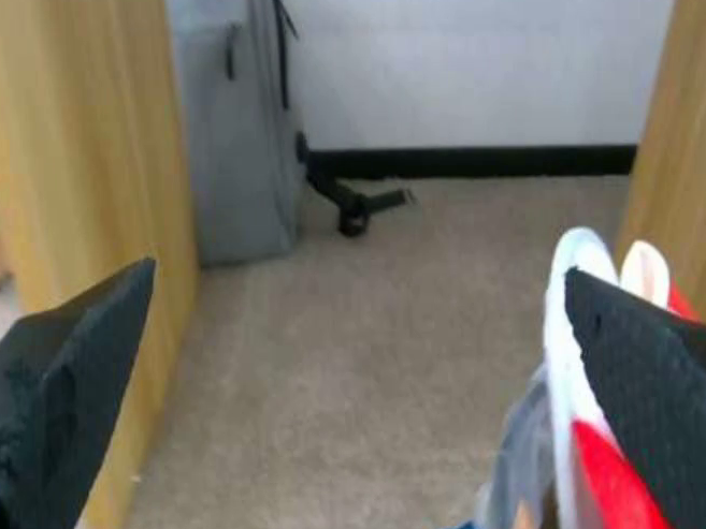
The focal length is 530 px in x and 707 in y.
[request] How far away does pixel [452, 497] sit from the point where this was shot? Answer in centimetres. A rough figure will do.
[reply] 56 cm
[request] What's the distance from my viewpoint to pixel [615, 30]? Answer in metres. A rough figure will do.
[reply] 0.98 m
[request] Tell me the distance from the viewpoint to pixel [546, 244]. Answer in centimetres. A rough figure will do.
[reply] 92 cm
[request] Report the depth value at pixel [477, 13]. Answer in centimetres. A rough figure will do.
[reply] 96 cm
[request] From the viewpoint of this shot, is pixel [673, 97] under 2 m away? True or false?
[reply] true
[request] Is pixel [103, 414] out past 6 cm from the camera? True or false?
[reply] true
